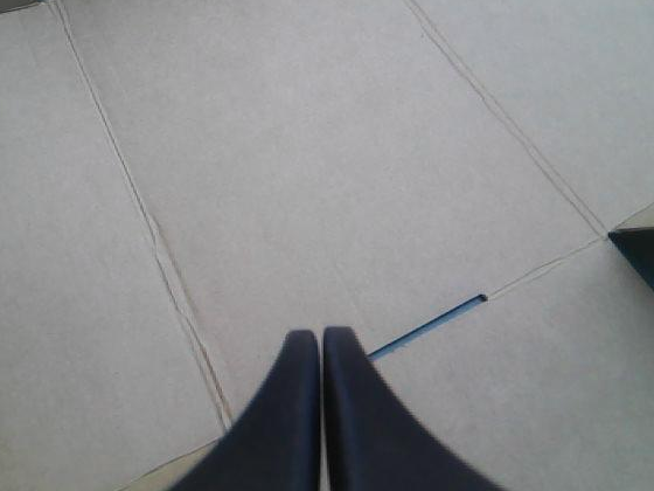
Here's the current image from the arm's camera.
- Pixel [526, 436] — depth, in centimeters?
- Somewhere near 24.0 cm.
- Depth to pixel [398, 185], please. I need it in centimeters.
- It's about 28.9 cm away.
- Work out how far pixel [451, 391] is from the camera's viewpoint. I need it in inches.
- Looks like 9.8 in.
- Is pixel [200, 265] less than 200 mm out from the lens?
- no
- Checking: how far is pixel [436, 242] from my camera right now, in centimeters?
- Estimated at 27.6 cm.
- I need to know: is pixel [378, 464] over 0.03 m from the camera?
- yes
